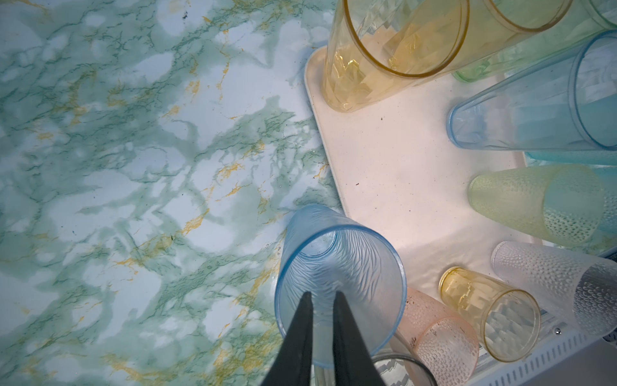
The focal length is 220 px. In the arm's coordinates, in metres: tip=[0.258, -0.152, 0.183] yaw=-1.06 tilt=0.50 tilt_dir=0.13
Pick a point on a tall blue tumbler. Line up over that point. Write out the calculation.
Tall blue tumbler: pixel (551, 107)
Spot straight below the gripper: (290, 225)
Error right in the image ≈ 0.198 m
Error up in the image ≈ 0.104 m
Image right, in the arm's axes = (cos(yaw), sin(yaw)) = (cos(-1.06), sin(-1.06)) = (0.489, -0.872)
Image up, in the arm's axes = (-sin(yaw), cos(yaw)) = (0.872, 0.489)
Move = error right × image right + error up × image up = 0.198 × (0.489, -0.872) + 0.104 × (0.872, 0.489) = (0.188, -0.122) m
Goal = tip + move = (0.258, -0.152) + (0.188, -0.122) = (0.446, -0.274) m
Length of the move = √(0.188² + (-0.122)²) = 0.224 m
Lined up before moving (within 0.02 m)? 0.224 ≥ 0.02, so no
